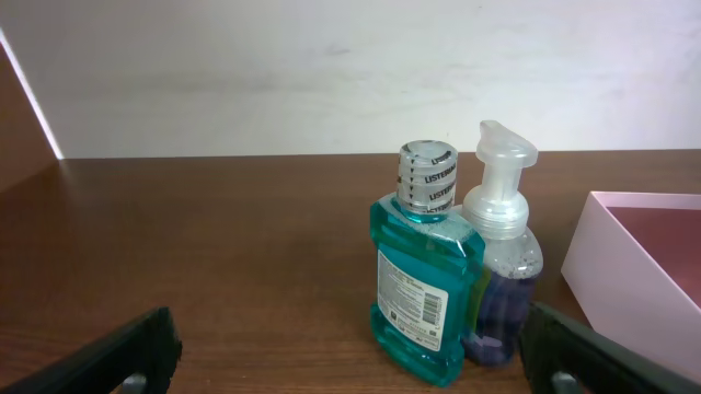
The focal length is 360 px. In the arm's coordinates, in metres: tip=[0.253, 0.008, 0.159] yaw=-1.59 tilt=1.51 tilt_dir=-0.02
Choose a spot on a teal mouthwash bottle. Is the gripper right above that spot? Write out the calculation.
Teal mouthwash bottle: at (429, 244)
Spot straight below the gripper: below the image
Error right in the image: about 0.042 m
Error up in the image: about 0.094 m
Image right, in the arm's axes = (cos(yaw), sin(yaw)) = (cos(-1.59), sin(-1.59)) = (-0.019, -1.000)
Image up, in the arm's axes = (-sin(yaw), cos(yaw)) = (1.000, -0.019)
Move = error right * image right + error up * image up = 0.042 * (-0.019, -1.000) + 0.094 * (1.000, -0.019) = (0.093, -0.044) m
Target = tip + move = (0.253, 0.008) + (0.093, -0.044) = (0.346, -0.036) m
Length of the move = sqrt(0.093^2 + (-0.044)^2) = 0.103 m
Lined up (within 0.02 m)? 0.103 >= 0.02, so no
